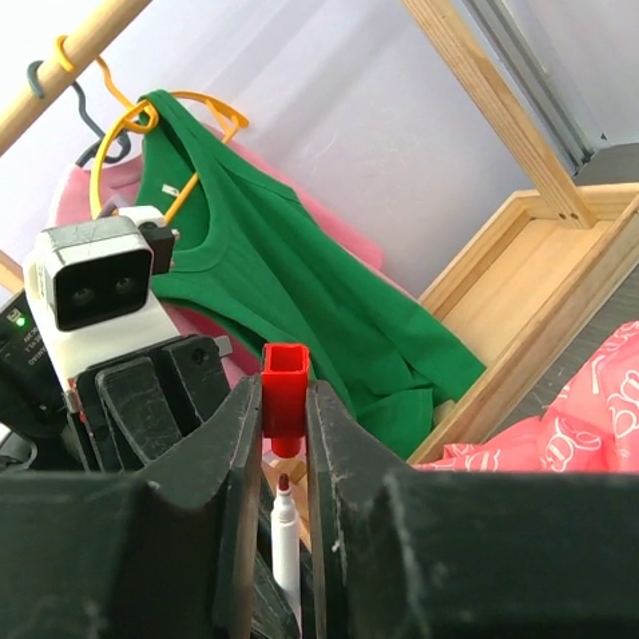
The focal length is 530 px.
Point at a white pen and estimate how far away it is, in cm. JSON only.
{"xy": [282, 518], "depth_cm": 16.6}
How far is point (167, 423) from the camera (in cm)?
21.2
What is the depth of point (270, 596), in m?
0.178
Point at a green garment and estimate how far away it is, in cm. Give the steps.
Pixel: (260, 268)
Endpoints: (141, 178), (433, 406)
Apparent span = √((433 - 141)² + (406 - 178)²) = 370 px
Actual span ≈ 41.2 cm
Distance from the camera = focal length · actual span / apparent span = 530 · 41.2 / 370 = 59.0 cm
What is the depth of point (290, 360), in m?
0.140
